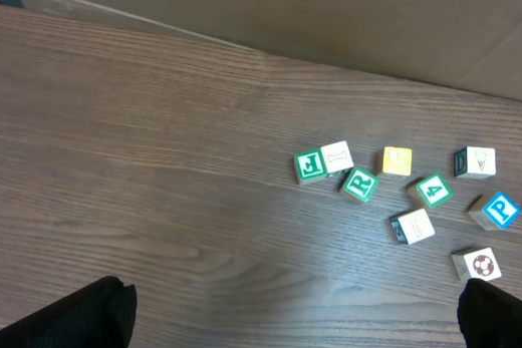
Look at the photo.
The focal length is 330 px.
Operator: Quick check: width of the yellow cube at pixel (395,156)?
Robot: around 3.5 cm
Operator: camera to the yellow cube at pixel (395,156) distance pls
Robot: around 35.6 cm
